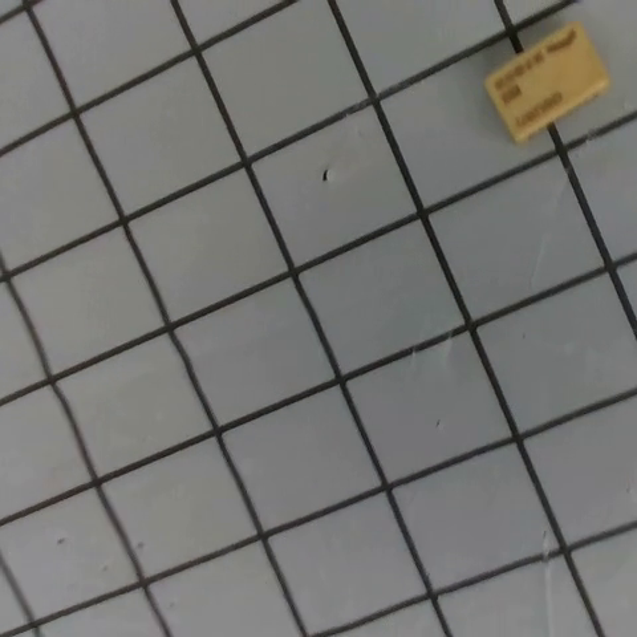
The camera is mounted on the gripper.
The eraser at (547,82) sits 26.5 centimeters from the camera.
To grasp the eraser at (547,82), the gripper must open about 2.5 centimeters.
